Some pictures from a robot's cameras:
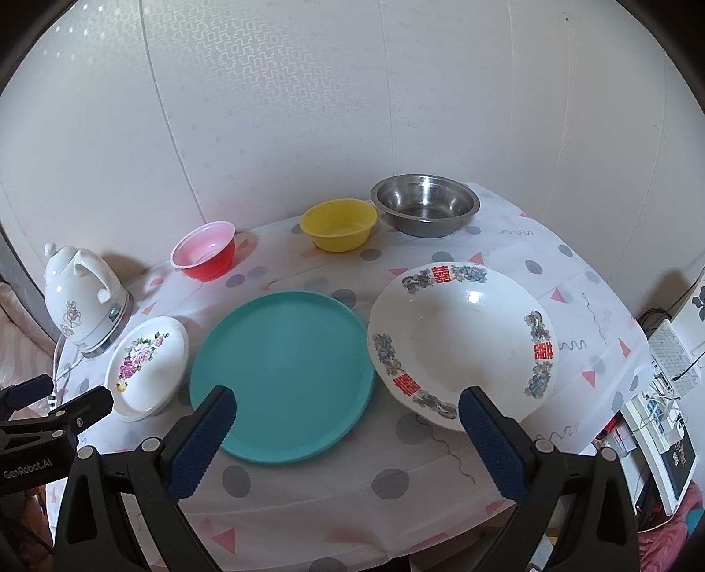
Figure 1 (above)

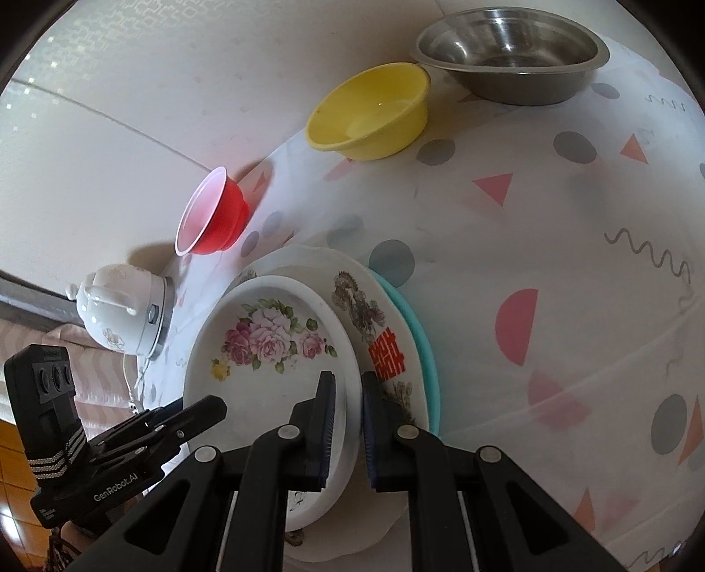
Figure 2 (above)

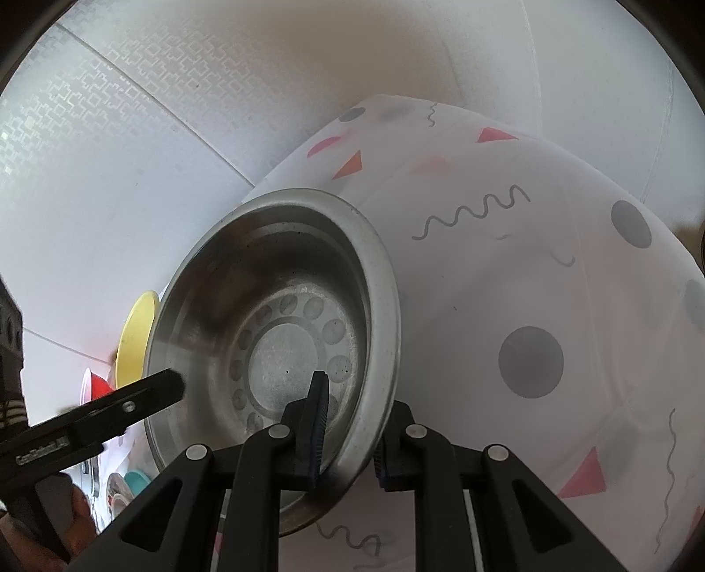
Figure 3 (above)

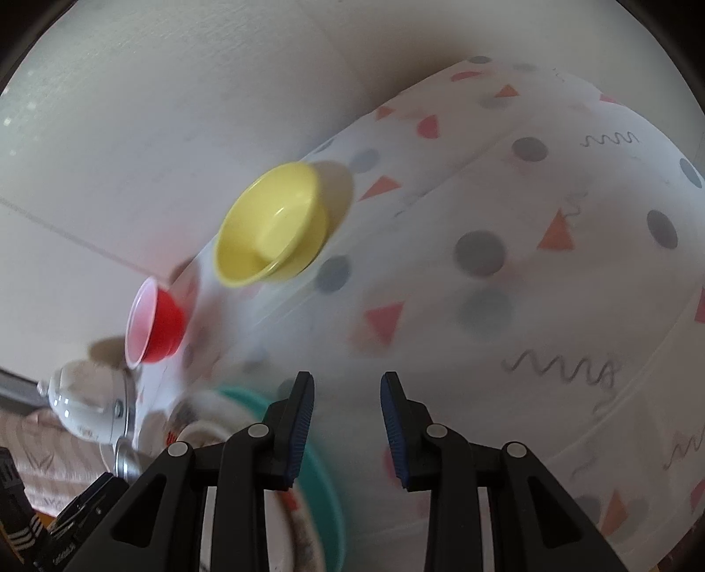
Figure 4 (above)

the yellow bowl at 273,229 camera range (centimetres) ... 24.5
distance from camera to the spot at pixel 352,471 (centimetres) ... 13.9
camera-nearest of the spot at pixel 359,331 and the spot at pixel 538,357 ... spot at pixel 538,357
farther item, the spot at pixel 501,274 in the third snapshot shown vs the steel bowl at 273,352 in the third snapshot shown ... steel bowl at 273,352 in the third snapshot shown
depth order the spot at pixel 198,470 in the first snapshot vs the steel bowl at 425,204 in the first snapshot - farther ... steel bowl at 425,204 in the first snapshot
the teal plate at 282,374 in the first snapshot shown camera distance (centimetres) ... 27.0
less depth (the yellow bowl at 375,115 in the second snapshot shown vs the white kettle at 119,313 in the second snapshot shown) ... yellow bowl
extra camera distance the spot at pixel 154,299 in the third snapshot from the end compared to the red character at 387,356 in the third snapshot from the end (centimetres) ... 23.8
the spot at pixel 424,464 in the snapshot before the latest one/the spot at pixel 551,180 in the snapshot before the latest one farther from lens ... spot at pixel 551,180 in the snapshot before the latest one
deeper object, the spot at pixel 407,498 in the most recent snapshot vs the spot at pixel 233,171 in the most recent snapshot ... spot at pixel 233,171 in the most recent snapshot
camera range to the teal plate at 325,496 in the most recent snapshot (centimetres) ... 13.4
